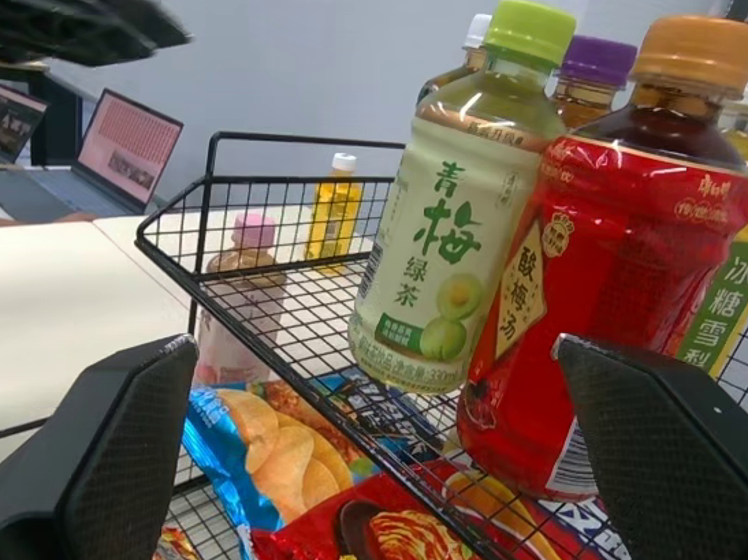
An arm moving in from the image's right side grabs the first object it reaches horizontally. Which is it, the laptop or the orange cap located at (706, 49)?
The orange cap.

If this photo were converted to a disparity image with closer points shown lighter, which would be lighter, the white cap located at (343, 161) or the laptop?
The white cap.

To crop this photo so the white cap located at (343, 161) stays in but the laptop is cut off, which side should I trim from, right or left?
Left.

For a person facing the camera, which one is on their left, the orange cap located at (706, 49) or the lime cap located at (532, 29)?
The orange cap.

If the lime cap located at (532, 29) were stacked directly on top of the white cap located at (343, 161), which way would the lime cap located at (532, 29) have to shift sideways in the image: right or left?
Left.

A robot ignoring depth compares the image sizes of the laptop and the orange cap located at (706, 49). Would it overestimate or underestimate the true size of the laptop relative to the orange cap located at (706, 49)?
Underestimate.

